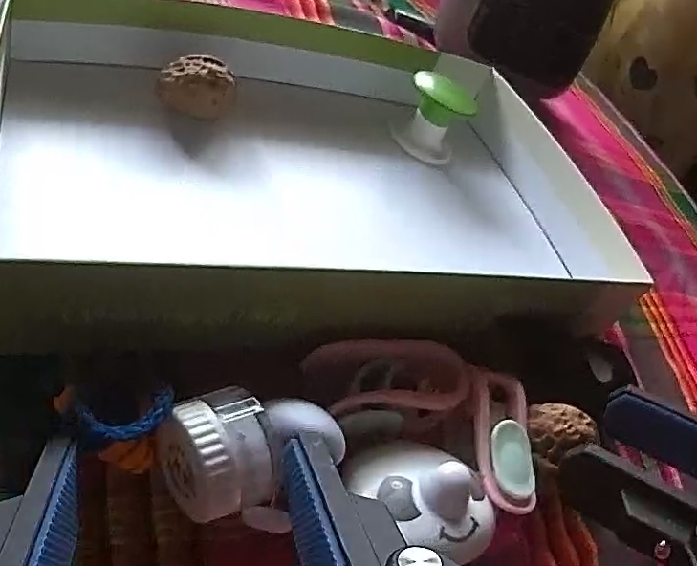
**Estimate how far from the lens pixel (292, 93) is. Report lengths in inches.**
10.2 inches

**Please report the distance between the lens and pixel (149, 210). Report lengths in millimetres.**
176 millimetres

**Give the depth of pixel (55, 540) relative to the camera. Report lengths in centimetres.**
8.1 centimetres

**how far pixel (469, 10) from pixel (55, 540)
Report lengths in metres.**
0.365 metres

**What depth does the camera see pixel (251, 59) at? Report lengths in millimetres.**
245 millimetres

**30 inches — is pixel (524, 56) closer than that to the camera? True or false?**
True

